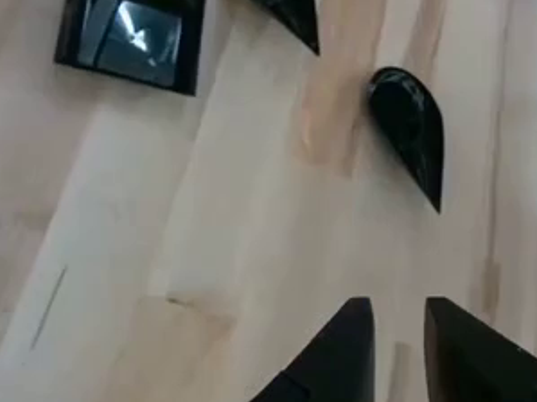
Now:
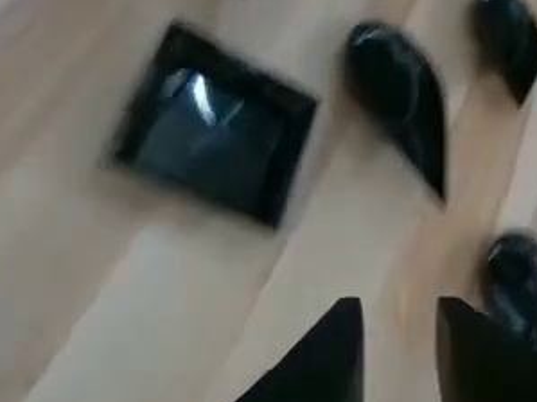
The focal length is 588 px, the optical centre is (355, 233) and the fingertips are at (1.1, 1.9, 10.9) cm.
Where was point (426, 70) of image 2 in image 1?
out of view
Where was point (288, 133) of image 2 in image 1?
[187, 23]
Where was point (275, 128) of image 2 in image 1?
[176, 20]
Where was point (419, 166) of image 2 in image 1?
[297, 32]
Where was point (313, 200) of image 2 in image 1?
[218, 71]
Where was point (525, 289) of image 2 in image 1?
[402, 110]
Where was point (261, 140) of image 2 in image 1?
[167, 32]
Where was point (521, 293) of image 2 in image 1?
[401, 120]
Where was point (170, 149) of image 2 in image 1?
[99, 50]
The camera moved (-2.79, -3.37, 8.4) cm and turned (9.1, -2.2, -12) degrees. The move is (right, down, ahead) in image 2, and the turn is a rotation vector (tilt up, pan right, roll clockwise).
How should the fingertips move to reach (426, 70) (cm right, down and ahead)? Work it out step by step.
In image 1: out of view, so can't triangulate
Estimated depth ≈ 26.8 cm
Right of the camera = (x - centre x) * depth / focal length = (426 - 355) * 26.8 / 588 = 3.2 cm
Down from the camera = (y - centre y) * depth / focal length = (70 - 233) * 26.8 / 588 = -7.4 cm
From the fingertips = (right, down, depth) - fingertips = (3.2, -7.4, 26.8) - (1.1, 1.9, 10.9) = (2.1, -9.3, 15.9) cm
Is that point where the fingertips would close? no
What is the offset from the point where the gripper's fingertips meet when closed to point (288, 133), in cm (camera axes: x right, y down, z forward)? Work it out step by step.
In image 1: (187, 23)
Lens distortion: small
Without the rotation = (187, 23) rotated by (-9.1, 2.2, 12) degrees = (253, 98)
Disparity in x = 253 - 288 = -35 px
Pixels from centre = 253 - 355 = -102 px
Depth = (focal length * move right - pixels from centre * move ahead) / disparity = (588 * (-2.79) - (-102) * 8.4) / (-35) = (-1640.52 - (-856.8)) / (-35) = -783.72 / (-35) = 22.4 cm
Right of the camera = (x - centre x) * depth / focal length = (288 - 355) * 22.4 / 588 = -2.6 cm
Down from the camera = (y - centre y) * depth / focal length = (133 - 233) * 22.4 / 588 = -3.8 cm
From the fingertips = (right, down, depth) - fingertips = (-2.6, -3.8, 22.4) - (1.1, 1.9, 10.9) = (-3.7, -5.7, 11.5) cm
Is that point where the fingertips would close? no
